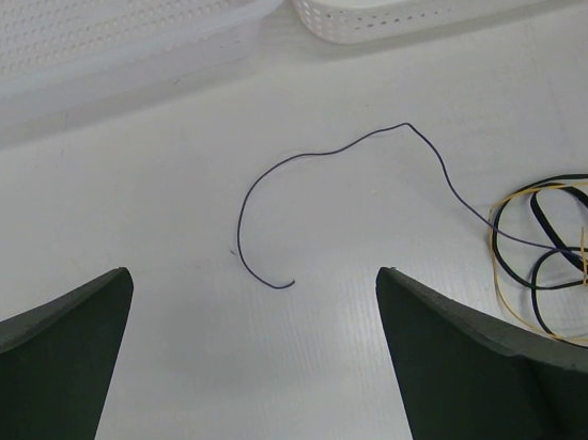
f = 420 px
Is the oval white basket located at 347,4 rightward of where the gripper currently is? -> yes
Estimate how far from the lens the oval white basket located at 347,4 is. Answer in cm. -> I'd estimate 31.0 cm.
